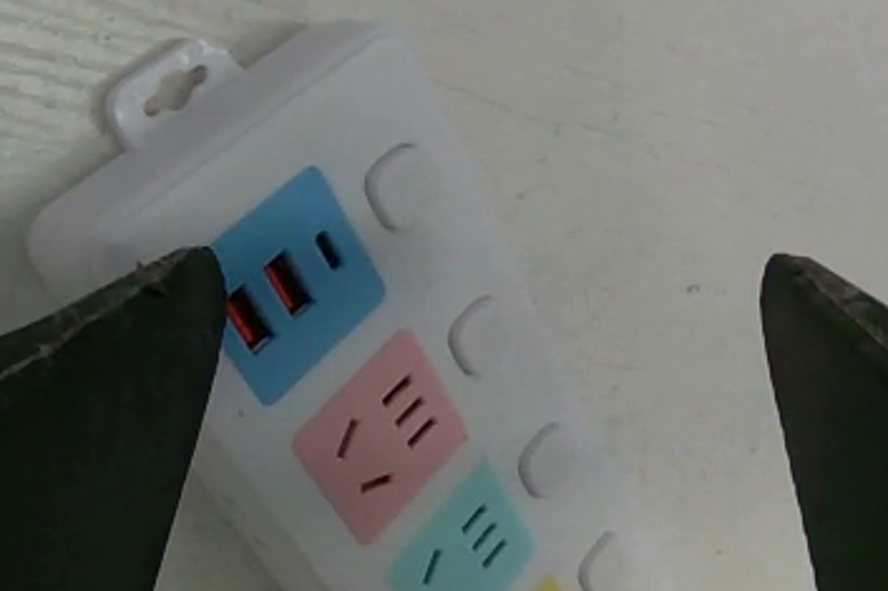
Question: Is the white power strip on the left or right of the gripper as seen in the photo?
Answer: Left for the white power strip.

